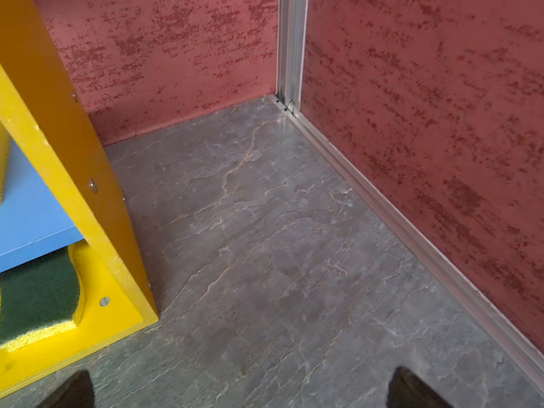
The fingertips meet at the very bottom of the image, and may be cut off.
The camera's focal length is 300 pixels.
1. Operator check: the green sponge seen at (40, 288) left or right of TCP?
left
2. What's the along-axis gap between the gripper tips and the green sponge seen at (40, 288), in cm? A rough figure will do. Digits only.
16
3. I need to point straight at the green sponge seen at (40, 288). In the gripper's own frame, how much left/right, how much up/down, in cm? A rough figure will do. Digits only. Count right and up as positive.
-18, -9
